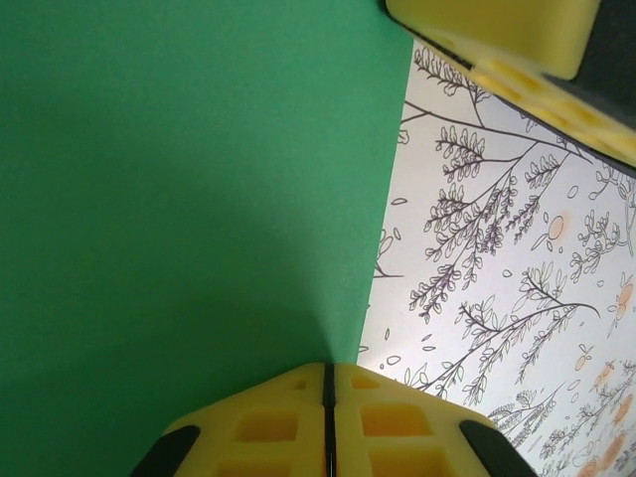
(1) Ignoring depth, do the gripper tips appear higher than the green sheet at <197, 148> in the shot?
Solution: no
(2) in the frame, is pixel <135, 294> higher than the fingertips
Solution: yes
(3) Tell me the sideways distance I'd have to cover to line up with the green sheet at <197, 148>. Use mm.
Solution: 22 mm left
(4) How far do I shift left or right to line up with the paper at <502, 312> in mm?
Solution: 60 mm right
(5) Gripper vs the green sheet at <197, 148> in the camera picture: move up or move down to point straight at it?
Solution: up
